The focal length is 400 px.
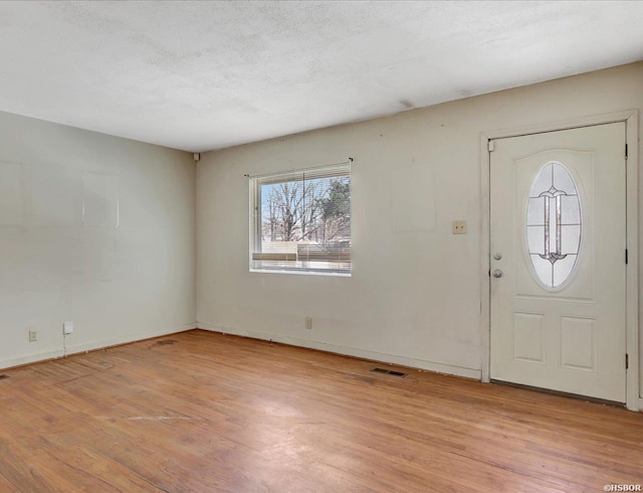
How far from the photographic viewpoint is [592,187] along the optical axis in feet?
9.94

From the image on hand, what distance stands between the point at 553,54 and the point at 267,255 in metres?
3.57

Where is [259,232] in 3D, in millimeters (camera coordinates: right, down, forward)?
(-815, -179, 5258)

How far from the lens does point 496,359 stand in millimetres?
3447

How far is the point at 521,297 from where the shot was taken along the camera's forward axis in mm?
3334

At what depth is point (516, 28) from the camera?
2.41 metres

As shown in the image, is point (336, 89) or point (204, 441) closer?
point (204, 441)

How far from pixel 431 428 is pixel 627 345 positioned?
1601 mm

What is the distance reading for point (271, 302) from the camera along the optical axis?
502 centimetres

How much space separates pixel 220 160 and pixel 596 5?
449 centimetres

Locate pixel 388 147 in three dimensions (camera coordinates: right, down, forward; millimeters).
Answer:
(684, -1013, 4078)

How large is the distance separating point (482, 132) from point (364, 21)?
1.70 m

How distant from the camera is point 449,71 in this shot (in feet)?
9.96

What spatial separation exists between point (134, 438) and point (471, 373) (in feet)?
8.98

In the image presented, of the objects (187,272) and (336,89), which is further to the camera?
(187,272)

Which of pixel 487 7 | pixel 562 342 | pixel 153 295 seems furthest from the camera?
pixel 153 295

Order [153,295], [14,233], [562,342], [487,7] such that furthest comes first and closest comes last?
[153,295], [14,233], [562,342], [487,7]

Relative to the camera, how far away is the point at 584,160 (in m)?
3.06

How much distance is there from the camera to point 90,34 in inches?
96.5

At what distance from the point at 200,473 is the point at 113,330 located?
331 centimetres

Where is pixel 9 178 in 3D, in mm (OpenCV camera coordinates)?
(-3093, -672, 3951)

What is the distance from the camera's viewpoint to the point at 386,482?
2000 millimetres

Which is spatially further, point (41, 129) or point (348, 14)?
point (41, 129)
